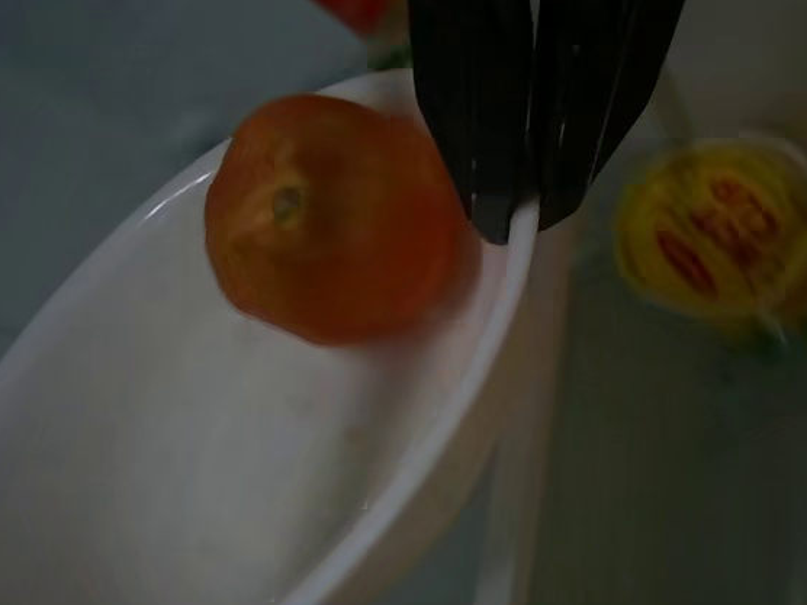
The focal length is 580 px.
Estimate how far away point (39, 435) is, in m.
0.173
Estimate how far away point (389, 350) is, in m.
0.143
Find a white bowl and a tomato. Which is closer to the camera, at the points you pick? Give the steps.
White bowl: pixel (214, 534), depth: about 15.1 cm
Tomato: pixel (333, 219), depth: about 11.8 cm
Comparison: 11.8 < 15.1
Answer: tomato
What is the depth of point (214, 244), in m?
0.127
